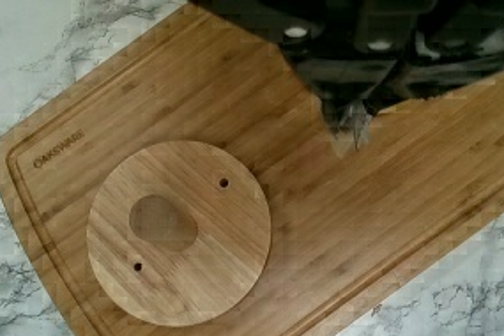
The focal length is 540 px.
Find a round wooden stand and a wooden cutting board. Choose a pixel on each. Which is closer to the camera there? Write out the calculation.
Round wooden stand: at (177, 234), depth ≈ 36.0 cm
Wooden cutting board: at (420, 204), depth ≈ 42.1 cm
Compare the depths: 36.0 < 42.1
Closer to the camera: round wooden stand
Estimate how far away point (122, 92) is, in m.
0.461
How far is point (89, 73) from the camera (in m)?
0.469
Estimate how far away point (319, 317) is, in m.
0.419
